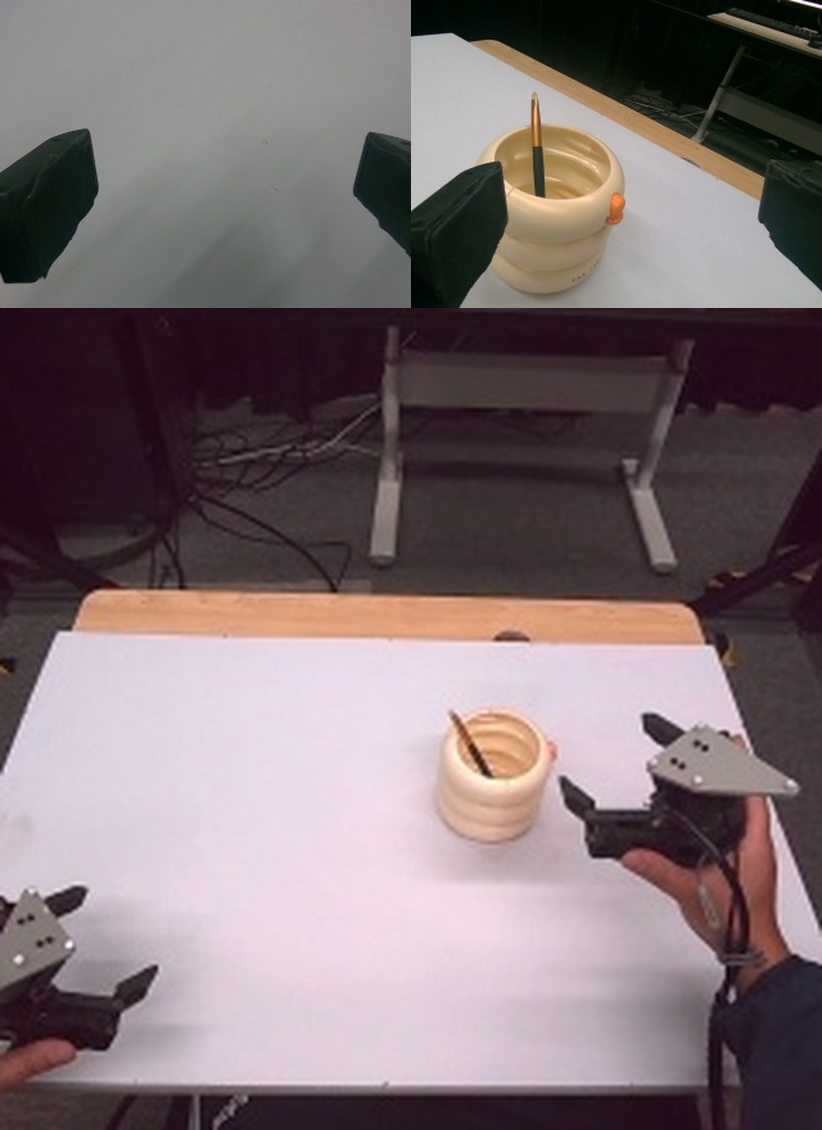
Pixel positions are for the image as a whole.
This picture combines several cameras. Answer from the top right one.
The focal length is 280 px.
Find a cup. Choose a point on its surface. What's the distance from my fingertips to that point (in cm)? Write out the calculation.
Where the fingertips would meet: at (630, 170), depth ≈ 11.2 cm
Cup: at (555, 212), depth ≈ 16.3 cm
Forward = object depth - fingertip depth = 16.3 - 11.2 = 5.1 cm
Right of the fingertips ≈ -4.0 cm
Down from the fingertips ≈ 2.8 cm
Distance = √(forward² + right² + down²) = √(5.1² + (-4.0)² + 2.8²) = 7.1 cm
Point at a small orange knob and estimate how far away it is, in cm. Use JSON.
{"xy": [615, 207], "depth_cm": 18.1}
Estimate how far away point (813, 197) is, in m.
0.070
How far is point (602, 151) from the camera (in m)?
0.219
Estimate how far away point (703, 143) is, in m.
1.831
